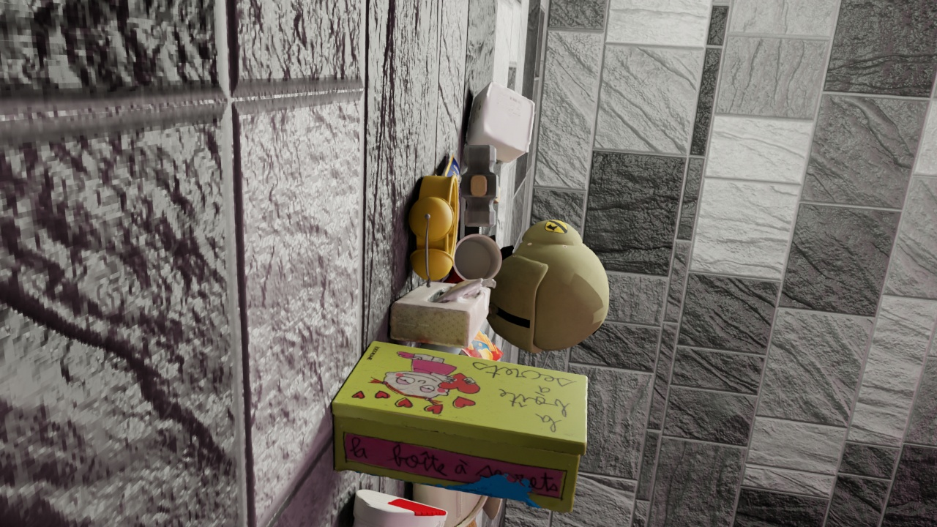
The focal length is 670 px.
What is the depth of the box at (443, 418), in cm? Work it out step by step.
Opposite edges: (334, 398), (586, 447)
True size ~ 23.9 cm
Size in pixels = sqrt((586 - 334)**2 + (447 - 398)**2) = 257 px
Distance = focal length * true size / size in pixels = 670 * 23.9 / 257 = 62.3 cm
